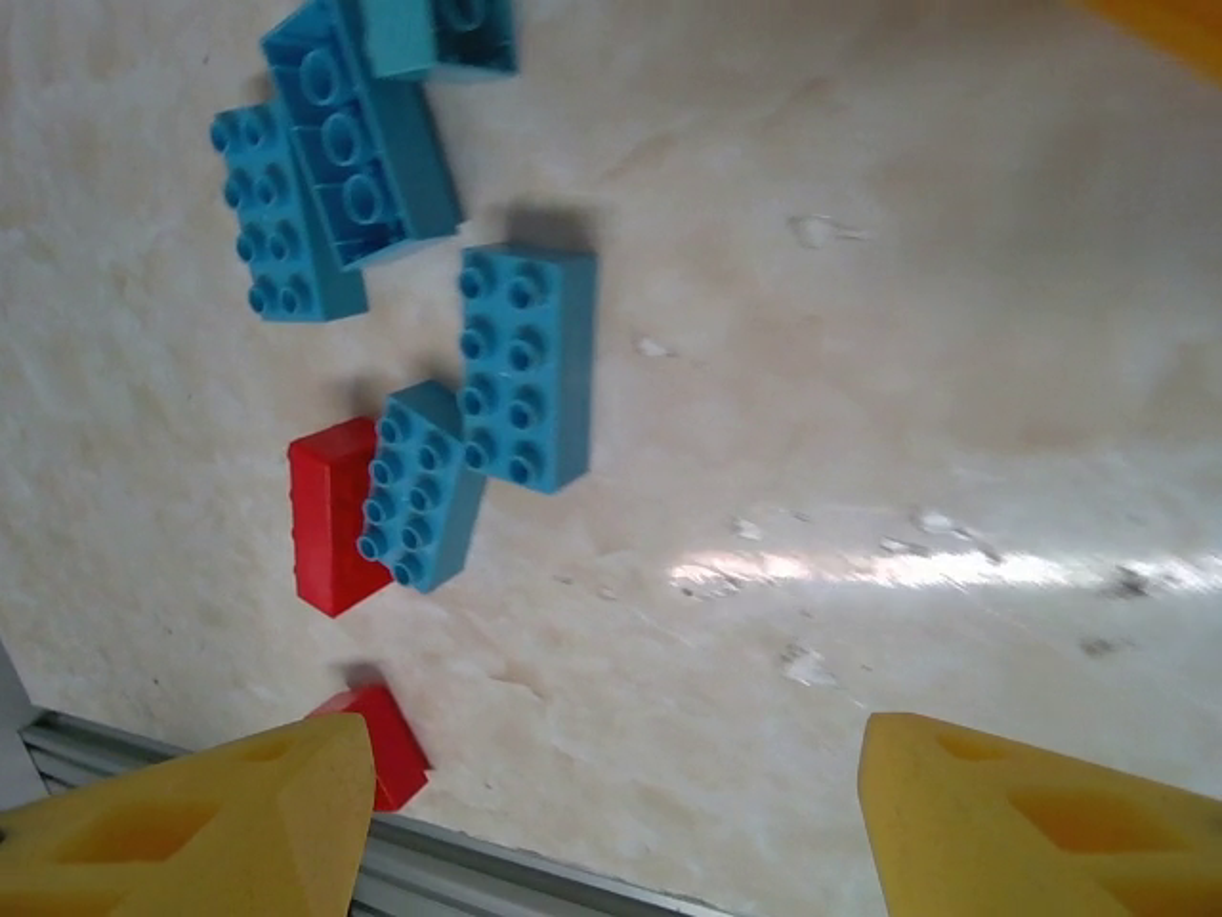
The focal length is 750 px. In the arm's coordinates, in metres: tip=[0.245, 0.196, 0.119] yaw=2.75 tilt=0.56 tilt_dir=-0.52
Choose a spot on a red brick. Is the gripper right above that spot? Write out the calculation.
Red brick: at (335, 516)
Going straight down, the gripper lands at: (856, 466)
Error right in the picture ~ -0.156 m
Error up in the picture ~ -0.039 m
Picture right, in the arm's axes = (cos(yaw), sin(yaw)) = (cos(2.75), sin(2.75)) = (-0.924, 0.382)
Picture up, in the arm's axes = (-sin(yaw), cos(yaw)) = (-0.382, -0.924)
Move = error right * picture right + error up * picture up = -0.156 * (-0.924, 0.382) + (-0.039) * (-0.382, -0.924) = (0.159, -0.024) m
Goal = tip + move = (0.245, 0.196) + (0.159, -0.024) = (0.404, 0.172) m
Distance to move = sqrt(0.159**2 + (-0.024)**2) = 0.161 m
Lined up (within 0.02 m)? 0.161 >= 0.02, so no
